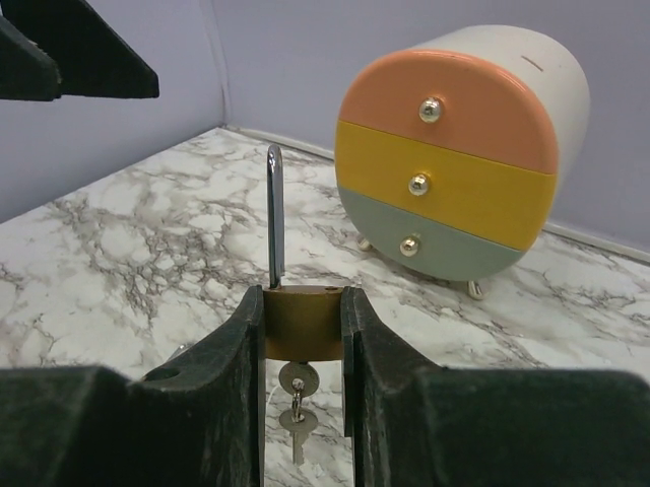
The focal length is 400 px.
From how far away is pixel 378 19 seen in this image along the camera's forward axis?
22.88 inches

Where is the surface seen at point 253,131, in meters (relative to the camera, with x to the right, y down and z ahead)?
(-0.157, -0.244, 0.853)

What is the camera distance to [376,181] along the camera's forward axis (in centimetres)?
43.4

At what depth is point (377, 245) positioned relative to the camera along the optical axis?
485 mm

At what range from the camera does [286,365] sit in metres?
0.150

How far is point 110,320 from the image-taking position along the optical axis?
0.448 m

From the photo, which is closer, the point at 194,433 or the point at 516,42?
the point at 194,433

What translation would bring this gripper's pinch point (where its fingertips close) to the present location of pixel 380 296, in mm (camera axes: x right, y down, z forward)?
(69, 41, 315)

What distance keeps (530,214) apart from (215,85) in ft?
2.404

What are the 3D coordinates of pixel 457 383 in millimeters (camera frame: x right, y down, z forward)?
(11, 12, 34)

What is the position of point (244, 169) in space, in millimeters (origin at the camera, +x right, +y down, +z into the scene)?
(-147, -135, 713)

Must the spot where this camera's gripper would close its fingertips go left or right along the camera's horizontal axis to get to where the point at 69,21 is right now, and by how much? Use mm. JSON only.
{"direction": "left", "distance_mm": 122}

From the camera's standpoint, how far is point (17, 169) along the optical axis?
0.626 meters

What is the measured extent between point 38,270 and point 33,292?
0.044m

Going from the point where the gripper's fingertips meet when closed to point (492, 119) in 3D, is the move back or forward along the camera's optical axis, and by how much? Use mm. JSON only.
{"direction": "forward", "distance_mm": 180}

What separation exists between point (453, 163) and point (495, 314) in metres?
0.180

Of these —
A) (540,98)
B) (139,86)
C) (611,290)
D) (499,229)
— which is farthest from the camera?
(611,290)

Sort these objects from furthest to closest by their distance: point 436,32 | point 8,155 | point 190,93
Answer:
point 190,93 > point 8,155 > point 436,32

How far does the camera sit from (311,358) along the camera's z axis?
5.74 inches

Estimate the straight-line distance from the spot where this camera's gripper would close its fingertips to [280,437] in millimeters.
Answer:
242

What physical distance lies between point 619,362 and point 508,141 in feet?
0.815

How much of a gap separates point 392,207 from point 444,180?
2.85 inches

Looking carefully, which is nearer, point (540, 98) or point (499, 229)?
point (540, 98)

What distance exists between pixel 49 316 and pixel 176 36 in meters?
0.565

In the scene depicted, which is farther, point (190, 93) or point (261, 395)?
point (190, 93)

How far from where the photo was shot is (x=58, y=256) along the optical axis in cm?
53.8

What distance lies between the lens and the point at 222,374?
2.82 inches
